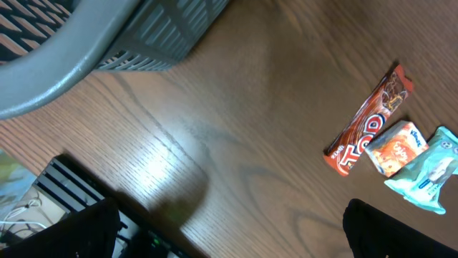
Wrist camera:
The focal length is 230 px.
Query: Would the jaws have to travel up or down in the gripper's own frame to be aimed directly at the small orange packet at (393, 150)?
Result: Down
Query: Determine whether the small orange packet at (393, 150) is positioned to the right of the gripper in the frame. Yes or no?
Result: Yes
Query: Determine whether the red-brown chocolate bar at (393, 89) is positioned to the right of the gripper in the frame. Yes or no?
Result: Yes
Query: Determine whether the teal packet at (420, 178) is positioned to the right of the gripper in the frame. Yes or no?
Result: Yes
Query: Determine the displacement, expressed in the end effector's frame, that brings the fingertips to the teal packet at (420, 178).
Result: 277 mm right, 140 mm down, 200 mm forward
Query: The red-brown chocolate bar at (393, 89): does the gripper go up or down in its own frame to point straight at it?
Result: Down
